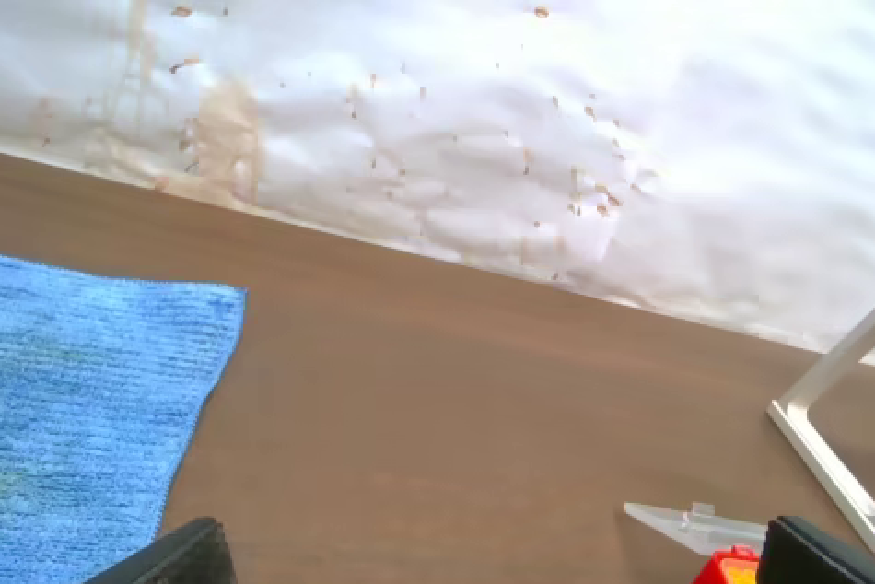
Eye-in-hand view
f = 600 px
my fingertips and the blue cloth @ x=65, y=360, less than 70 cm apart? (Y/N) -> Y
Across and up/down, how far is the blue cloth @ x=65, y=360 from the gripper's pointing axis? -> left by 24.7 cm, then down by 8.7 cm
